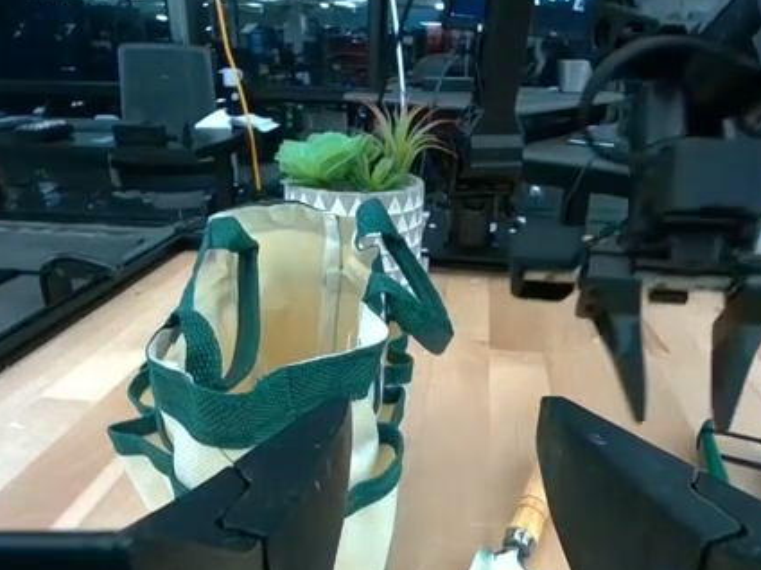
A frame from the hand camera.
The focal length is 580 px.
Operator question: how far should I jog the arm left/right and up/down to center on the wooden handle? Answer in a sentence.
Correction is 2.7 inches to the right and 6.4 inches down.
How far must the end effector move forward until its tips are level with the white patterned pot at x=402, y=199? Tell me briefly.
Roughly 16.9 inches ahead of the tips.
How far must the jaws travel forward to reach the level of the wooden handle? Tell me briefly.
6.9 inches forward.
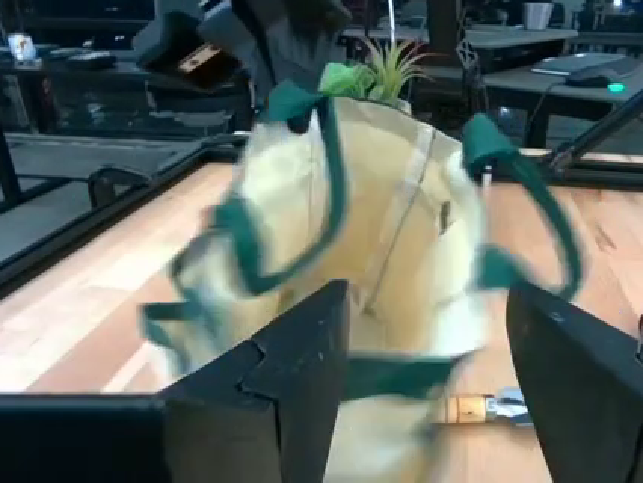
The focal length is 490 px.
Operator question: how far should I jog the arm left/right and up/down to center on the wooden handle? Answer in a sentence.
Correction is 1.6 inches to the right and 6.6 inches down.
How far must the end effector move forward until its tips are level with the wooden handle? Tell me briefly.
Roughly 6.1 inches ahead of the tips.
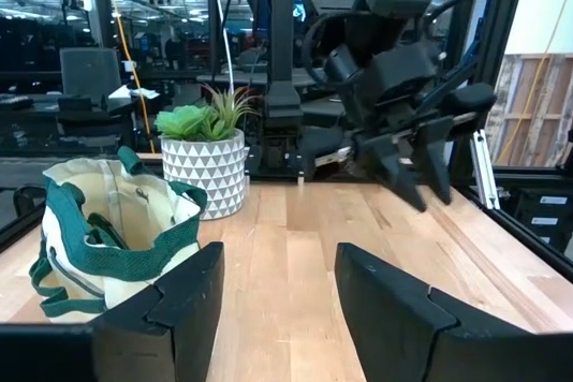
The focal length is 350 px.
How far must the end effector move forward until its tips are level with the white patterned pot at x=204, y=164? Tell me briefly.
Roughly 16.0 inches ahead of the tips.
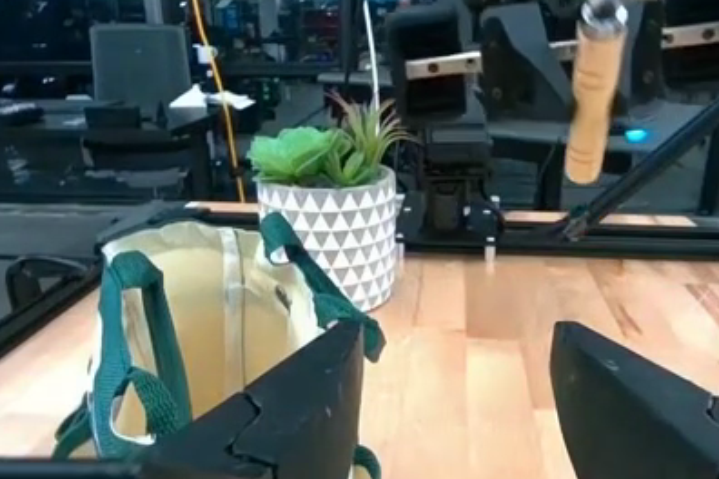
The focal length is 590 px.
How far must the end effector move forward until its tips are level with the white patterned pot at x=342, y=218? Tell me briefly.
Roughly 15.9 inches ahead of the tips.
